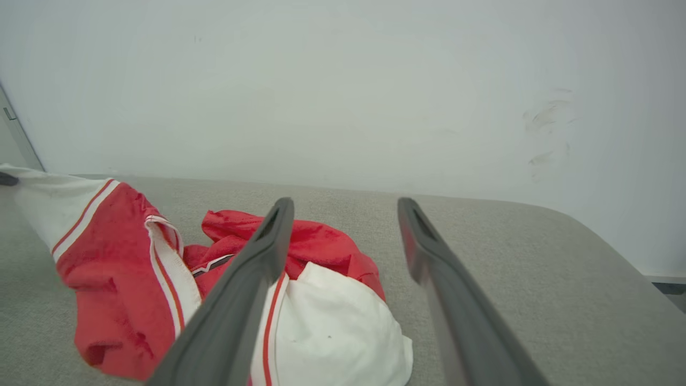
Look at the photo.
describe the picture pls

A wrist-camera view of two dark gripper fingers over a grey surface with a crumpled red and white garment on it, against a pale wall.

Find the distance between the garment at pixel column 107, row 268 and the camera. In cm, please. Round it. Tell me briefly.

Roughly 22 cm from the viewpoint.

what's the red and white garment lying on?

It's lying on the grey table surface.

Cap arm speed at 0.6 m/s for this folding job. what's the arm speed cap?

0.6 m/s

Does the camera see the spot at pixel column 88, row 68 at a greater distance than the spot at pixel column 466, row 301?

yes

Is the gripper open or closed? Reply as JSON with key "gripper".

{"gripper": "open"}

